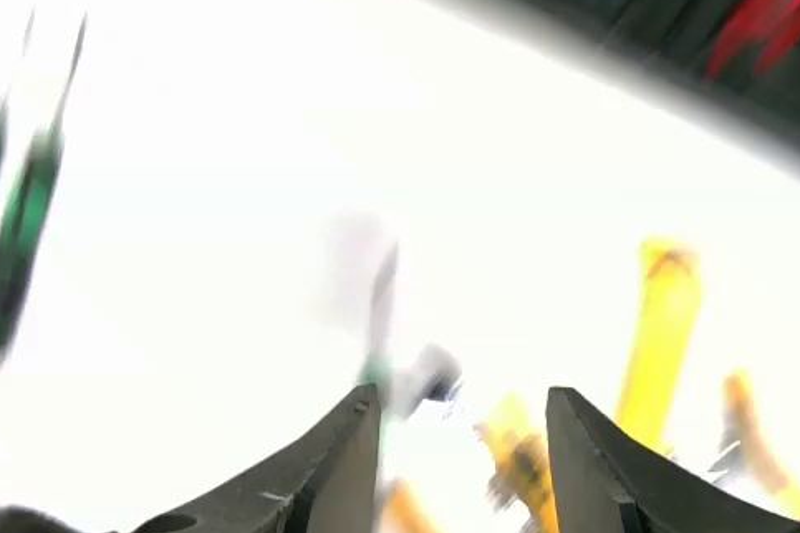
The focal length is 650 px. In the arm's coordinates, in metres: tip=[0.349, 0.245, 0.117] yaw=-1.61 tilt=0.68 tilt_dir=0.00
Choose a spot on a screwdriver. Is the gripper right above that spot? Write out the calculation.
Screwdriver: pixel (0, 298)
Spot straight below the gripper: (473, 307)
Offset right in the image ≈ -0.195 m
Offset up in the image ≈ 0.005 m
Image right, in the arm's axes = (cos(yaw), sin(yaw)) = (cos(-1.61), sin(-1.61)) = (-0.039, -0.999)
Image up, in the arm's axes = (-sin(yaw), cos(yaw)) = (0.999, -0.039)
Move = offset right × image right + offset up × image up = -0.195 × (-0.039, -0.999) + 0.005 × (0.999, -0.039) = (0.013, 0.195) m
New position = tip + move = (0.349, 0.245) + (0.013, 0.195) = (0.362, 0.440) m
Length of the move = √(0.013² + 0.195²) = 0.195 m
Lined up (within 0.02 m)? 0.195 ≥ 0.02, so no
